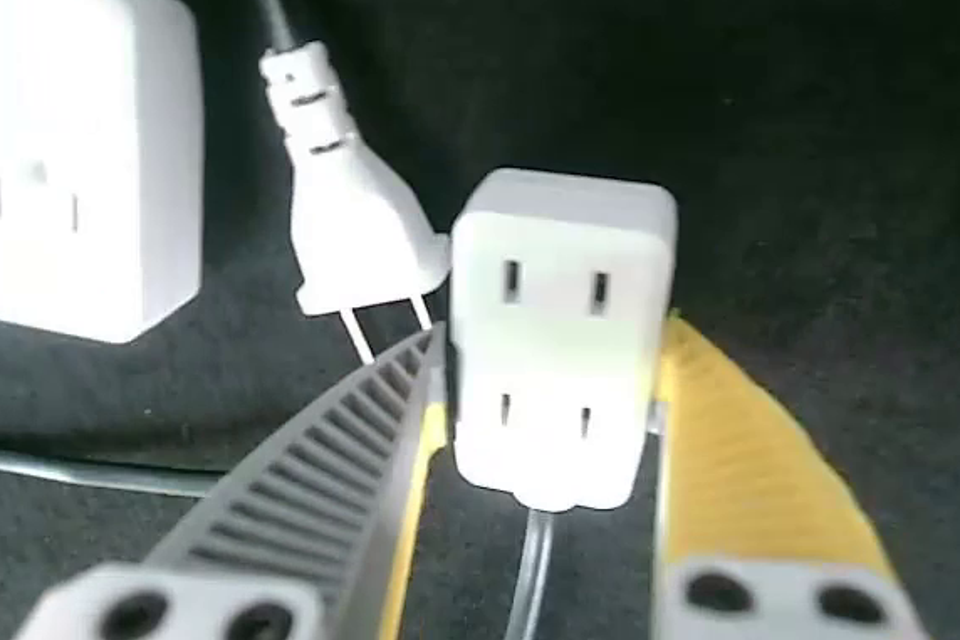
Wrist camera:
[INFO] width across the white outlet block (millimeters): 33
[INFO] the white outlet block depth value (millimeters): 117
